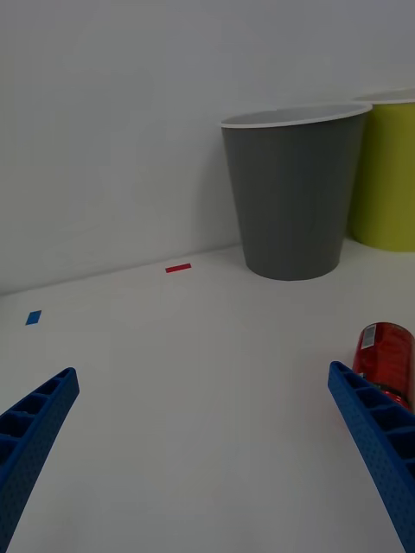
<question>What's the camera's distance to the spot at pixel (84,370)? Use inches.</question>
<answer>16.1 inches</answer>
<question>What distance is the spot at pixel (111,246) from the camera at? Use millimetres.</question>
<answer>612 millimetres</answer>
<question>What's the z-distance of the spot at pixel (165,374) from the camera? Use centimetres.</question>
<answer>38.5 centimetres</answer>
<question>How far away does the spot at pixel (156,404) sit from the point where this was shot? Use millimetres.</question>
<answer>347 millimetres</answer>
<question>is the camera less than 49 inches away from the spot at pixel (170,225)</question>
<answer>yes</answer>
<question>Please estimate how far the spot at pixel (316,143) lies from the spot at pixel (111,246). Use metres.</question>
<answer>0.381 metres</answer>
